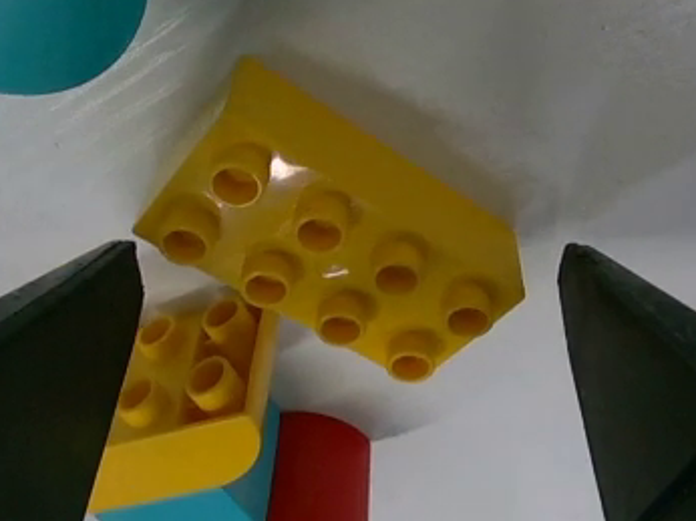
Sweeping sideways from the photo's centre, which direction gets you to the cyan lego at (228, 513) before you hit the edge, left or right?
(A) left
(B) right
Answer: (A)
A horizontal line sweeps up the photo from the bottom edge. Which of the orange-yellow lego at (290, 206) or the cyan lego at (228, 513) does it touch first?
(A) the orange-yellow lego
(B) the cyan lego
Answer: (B)
If the cyan lego at (228, 513) were shoved to the right across the picture, would it head toward the middle or the edge?
(A) the middle
(B) the edge
Answer: (A)
